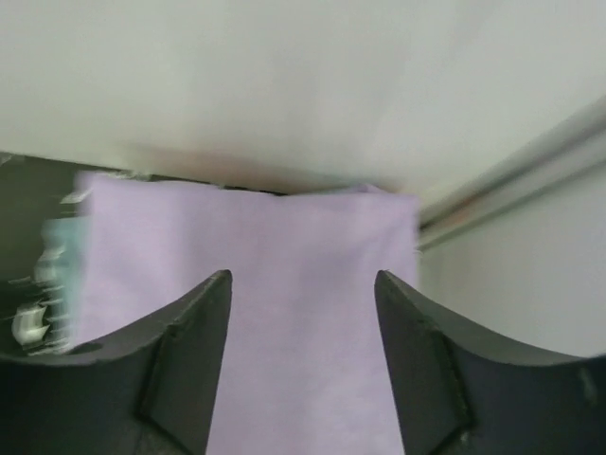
Distance from the end of the fingers to the cloth @ column 306, row 388, please. Measure in mm.

Approx. 144 mm

